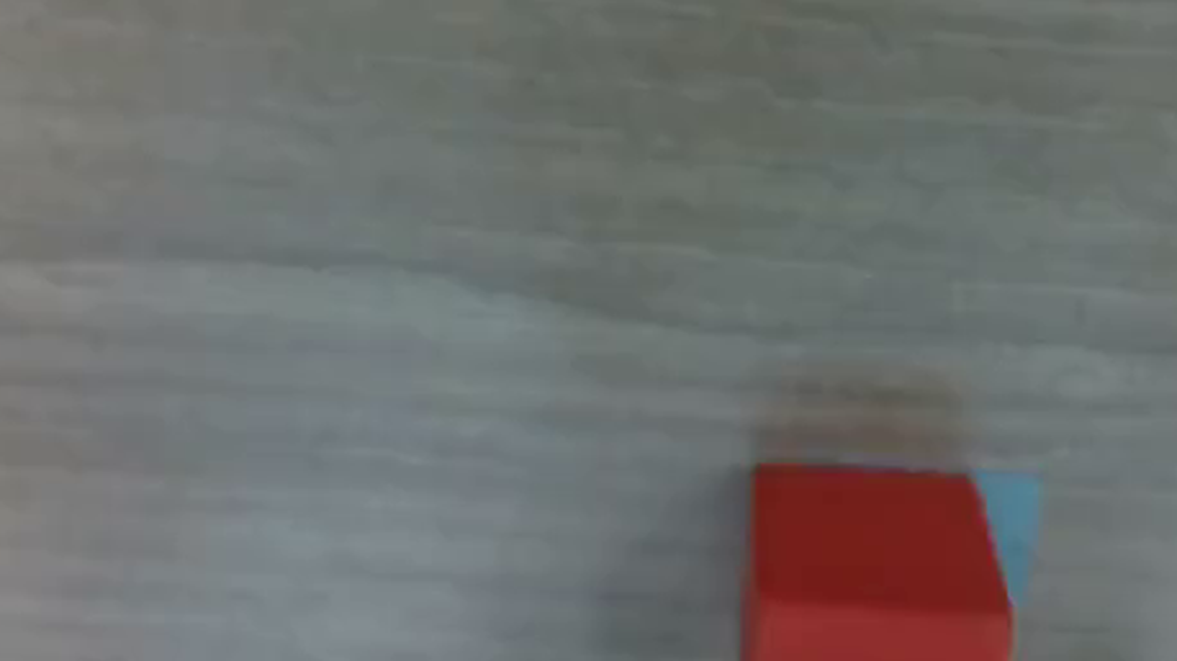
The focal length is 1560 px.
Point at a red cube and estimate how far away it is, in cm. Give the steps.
Pixel: (877, 613)
Edge pixels: (747, 630), (1011, 644)
Span in the image = sqrt((1011 - 747)**2 + (644 - 630)**2) = 264 px
True span ~ 2.6 cm
Depth = focal length * true span / span in the image = 1560 * 2.6 / 264 = 15.4 cm
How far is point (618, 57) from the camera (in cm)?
16.1
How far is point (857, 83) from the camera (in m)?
0.161
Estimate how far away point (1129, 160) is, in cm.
16.3
